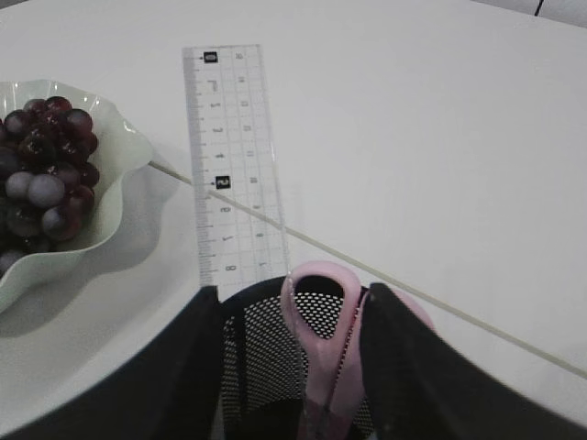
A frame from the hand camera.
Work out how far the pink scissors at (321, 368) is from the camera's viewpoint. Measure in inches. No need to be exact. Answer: roughly 6 inches
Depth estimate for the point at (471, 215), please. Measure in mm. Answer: roughly 340 millimeters
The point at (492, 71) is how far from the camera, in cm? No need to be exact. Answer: roughly 52 centimeters
